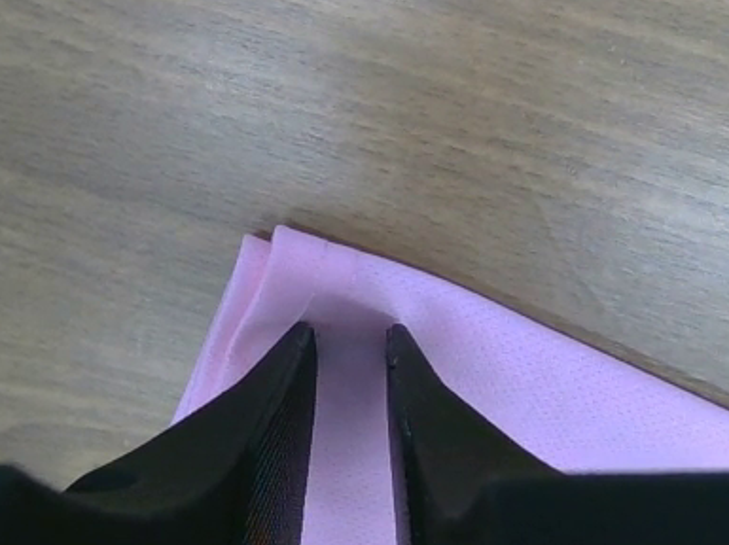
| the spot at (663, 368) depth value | 6.0 inches. |
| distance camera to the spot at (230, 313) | 6.0 inches. |
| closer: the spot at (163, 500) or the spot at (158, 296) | The spot at (163, 500). |
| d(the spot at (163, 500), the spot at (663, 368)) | 4.6 inches. |
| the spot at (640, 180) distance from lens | 5.7 inches. |
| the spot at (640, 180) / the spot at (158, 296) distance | 4.0 inches. |
